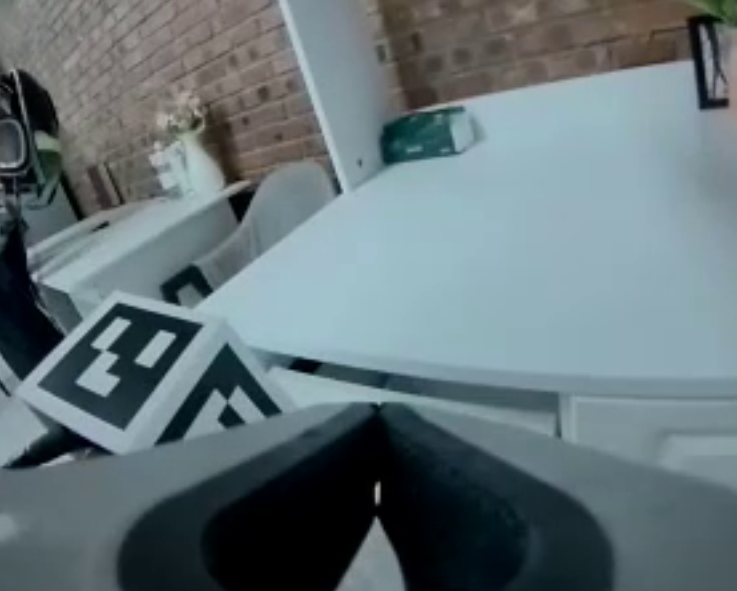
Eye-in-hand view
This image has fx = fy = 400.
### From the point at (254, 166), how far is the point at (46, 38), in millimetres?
The distance is about 1449 millimetres.

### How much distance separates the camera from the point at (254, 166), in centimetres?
It's about 119.9 centimetres away.

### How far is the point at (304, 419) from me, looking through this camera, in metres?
Looks like 0.107 metres.

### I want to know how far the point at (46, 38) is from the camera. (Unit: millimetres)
Maybe 1370 millimetres.

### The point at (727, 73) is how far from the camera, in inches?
Around 17.2 inches.

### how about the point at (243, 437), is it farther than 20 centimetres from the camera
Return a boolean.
False

